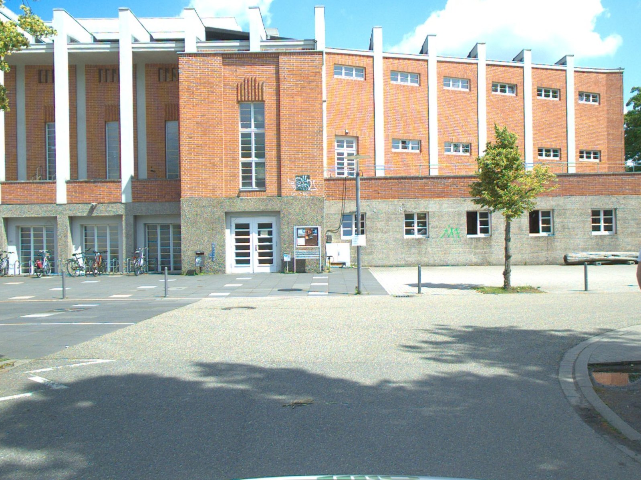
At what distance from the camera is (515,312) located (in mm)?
12718

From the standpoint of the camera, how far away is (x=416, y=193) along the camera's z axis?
30349 mm

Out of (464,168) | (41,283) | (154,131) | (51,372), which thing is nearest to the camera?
(51,372)

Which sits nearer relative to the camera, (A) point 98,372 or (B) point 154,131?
(A) point 98,372

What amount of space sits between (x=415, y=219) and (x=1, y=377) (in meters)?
25.0

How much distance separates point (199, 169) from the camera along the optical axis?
90.3 ft

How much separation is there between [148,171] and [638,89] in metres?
38.7

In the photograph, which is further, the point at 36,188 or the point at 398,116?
the point at 398,116

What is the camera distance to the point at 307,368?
7407 millimetres

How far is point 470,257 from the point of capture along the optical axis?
30320 mm

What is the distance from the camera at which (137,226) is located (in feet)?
98.7

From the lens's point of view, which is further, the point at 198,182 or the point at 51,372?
the point at 198,182

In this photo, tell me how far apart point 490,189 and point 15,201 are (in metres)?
21.4

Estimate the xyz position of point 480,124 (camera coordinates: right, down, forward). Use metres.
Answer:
(8.81, -6.05, 35.34)

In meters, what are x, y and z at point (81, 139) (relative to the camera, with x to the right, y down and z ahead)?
(-11.84, -4.75, 32.20)

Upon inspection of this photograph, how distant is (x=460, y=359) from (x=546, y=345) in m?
1.71

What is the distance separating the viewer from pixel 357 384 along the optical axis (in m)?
6.76

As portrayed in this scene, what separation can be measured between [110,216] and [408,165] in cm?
1491

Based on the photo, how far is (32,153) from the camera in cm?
3216

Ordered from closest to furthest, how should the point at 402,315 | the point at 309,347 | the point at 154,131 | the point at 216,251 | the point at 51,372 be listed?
the point at 51,372 → the point at 309,347 → the point at 402,315 → the point at 216,251 → the point at 154,131

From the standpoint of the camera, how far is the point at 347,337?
978cm

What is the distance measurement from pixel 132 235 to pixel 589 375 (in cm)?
2546

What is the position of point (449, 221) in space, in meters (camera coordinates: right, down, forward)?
(6.08, -0.83, 30.30)
